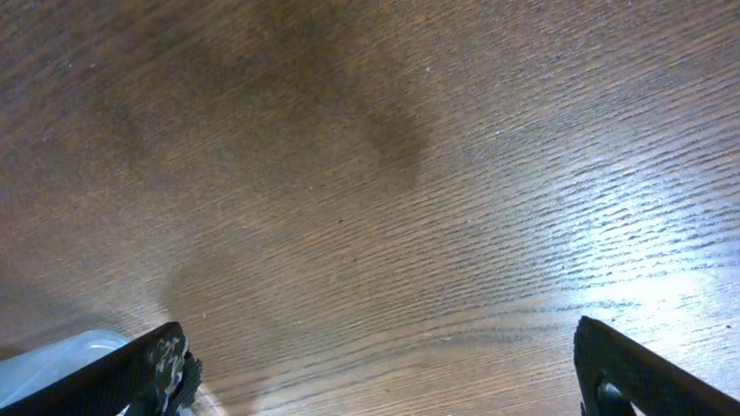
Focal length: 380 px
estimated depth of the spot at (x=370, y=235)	15.5 centimeters
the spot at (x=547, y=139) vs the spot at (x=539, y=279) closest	the spot at (x=547, y=139)
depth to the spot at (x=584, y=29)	11.9 centimeters
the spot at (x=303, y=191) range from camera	14.9 centimeters
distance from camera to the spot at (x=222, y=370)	19.3 centimeters
